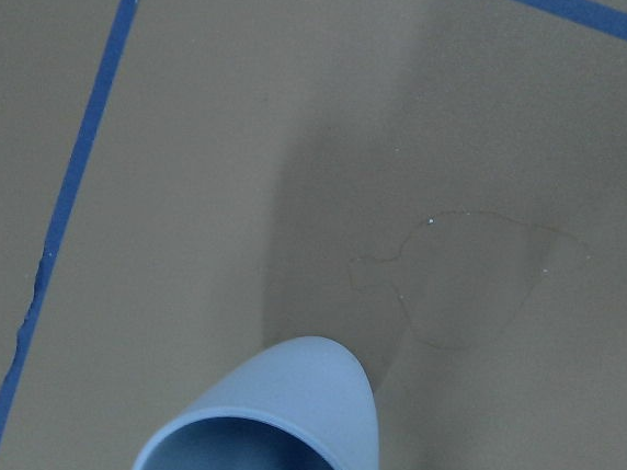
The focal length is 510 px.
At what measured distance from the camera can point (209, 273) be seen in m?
0.26

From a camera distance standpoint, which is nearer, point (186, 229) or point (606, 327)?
point (606, 327)

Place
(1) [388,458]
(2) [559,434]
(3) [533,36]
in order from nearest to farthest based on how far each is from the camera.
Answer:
(3) [533,36]
(2) [559,434]
(1) [388,458]

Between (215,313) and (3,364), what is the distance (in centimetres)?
13.9

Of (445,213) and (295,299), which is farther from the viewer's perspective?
(295,299)

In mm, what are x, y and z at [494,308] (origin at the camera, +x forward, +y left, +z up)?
(235, -85, -34)

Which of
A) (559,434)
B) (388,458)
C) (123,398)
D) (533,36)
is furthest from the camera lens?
(123,398)

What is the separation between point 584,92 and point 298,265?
0.15 m

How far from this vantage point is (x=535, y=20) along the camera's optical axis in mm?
214

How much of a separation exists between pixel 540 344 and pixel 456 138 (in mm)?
103

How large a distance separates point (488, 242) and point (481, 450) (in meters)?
0.10

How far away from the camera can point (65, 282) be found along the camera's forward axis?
28.3 centimetres

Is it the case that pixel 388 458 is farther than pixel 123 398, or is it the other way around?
pixel 123 398

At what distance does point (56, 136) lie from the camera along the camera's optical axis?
0.890 feet

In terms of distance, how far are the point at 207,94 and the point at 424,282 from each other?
0.459 feet

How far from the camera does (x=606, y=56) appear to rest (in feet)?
0.69

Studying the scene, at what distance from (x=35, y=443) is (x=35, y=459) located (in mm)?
11

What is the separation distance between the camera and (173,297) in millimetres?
270

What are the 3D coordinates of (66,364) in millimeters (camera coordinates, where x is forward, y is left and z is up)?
(291, 141, -74)

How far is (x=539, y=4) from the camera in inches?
8.39

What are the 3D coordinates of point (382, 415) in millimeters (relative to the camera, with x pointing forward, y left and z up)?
(255, -35, -91)

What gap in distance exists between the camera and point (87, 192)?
272 millimetres

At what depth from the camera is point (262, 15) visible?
9.41 inches
